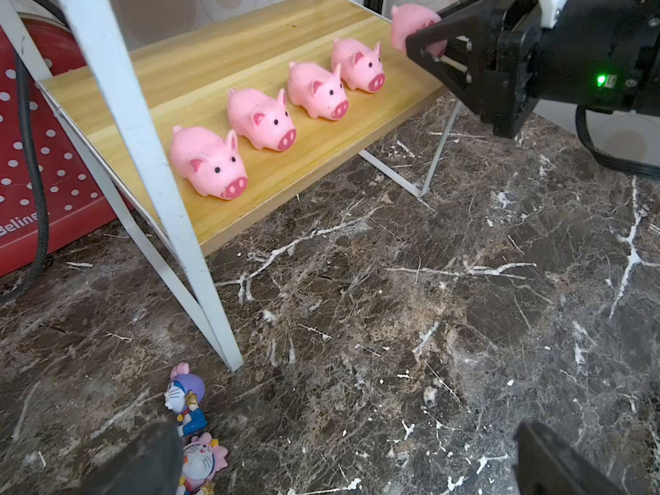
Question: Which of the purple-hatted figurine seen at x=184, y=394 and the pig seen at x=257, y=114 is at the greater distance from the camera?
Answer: the purple-hatted figurine

